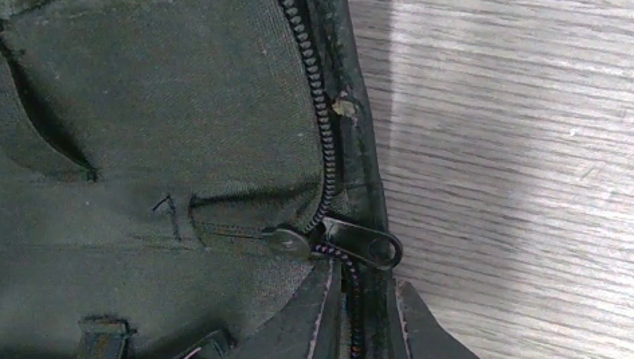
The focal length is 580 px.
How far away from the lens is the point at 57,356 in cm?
18.7

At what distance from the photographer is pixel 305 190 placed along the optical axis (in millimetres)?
143

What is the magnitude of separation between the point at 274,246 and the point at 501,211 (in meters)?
0.057

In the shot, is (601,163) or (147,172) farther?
(147,172)

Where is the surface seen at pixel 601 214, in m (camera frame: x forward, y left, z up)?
(0.128, -0.066, -0.008)

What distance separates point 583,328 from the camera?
134 millimetres

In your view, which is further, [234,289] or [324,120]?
[234,289]

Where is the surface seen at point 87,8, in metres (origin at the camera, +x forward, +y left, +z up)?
(0.144, 0.052, 0.039)

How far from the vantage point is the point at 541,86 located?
127mm

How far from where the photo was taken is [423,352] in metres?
0.090

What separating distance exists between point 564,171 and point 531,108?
0.017 meters

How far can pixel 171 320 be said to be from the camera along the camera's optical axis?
0.553ft

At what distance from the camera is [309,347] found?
94 mm

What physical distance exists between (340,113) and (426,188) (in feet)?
0.094

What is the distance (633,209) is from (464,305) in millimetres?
47

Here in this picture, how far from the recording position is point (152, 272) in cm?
16.7

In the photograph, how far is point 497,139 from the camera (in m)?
0.133

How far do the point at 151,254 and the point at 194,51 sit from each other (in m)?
0.059

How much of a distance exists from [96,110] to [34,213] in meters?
0.042

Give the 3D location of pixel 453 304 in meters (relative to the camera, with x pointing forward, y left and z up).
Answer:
(0.145, -0.035, -0.032)

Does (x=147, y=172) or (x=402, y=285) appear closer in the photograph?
(x=402, y=285)
